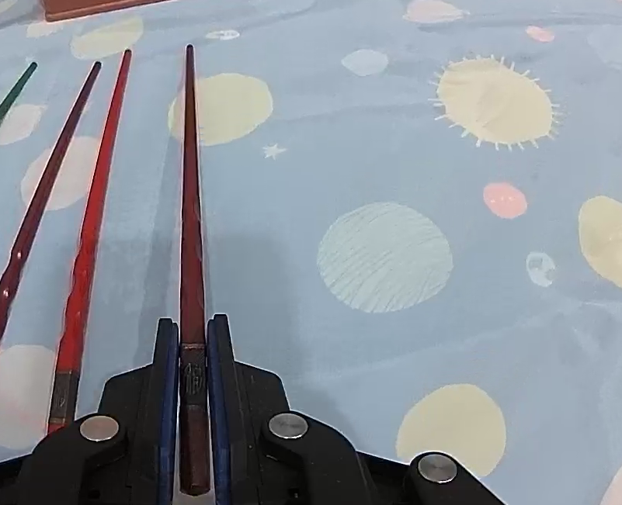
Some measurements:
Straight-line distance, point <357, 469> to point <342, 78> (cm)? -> 20.1 centimeters
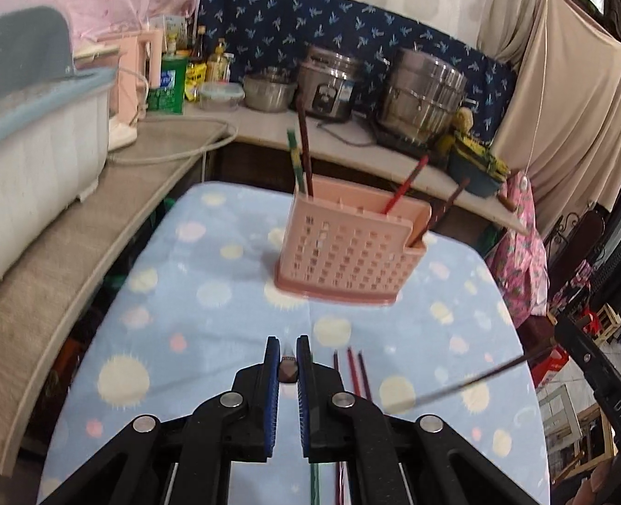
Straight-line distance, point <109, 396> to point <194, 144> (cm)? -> 48.4 centimeters
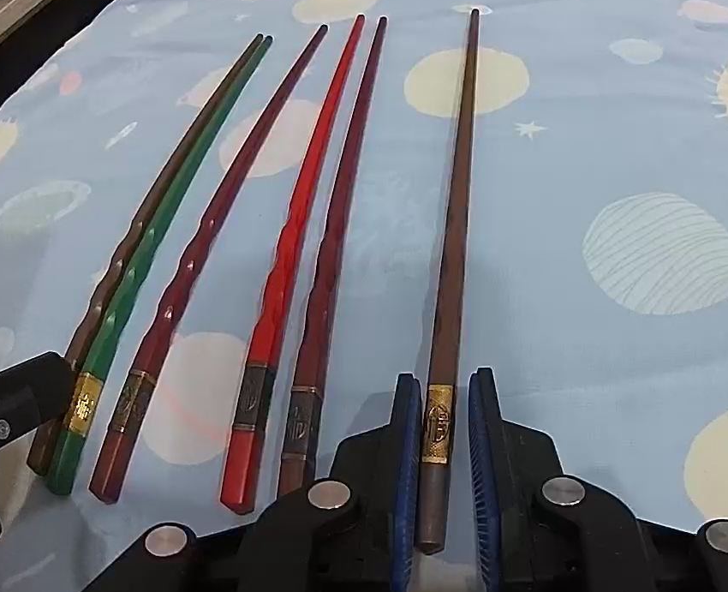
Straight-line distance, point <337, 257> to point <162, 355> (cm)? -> 6.2 centimeters
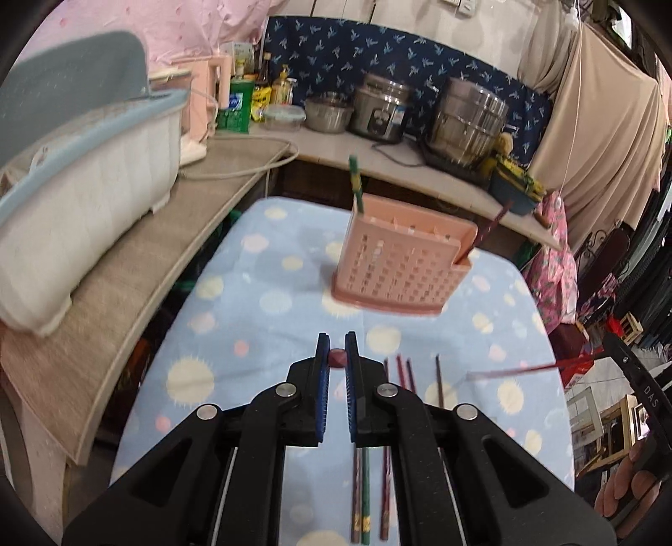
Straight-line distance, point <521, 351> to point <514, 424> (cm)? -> 14.9 centimeters
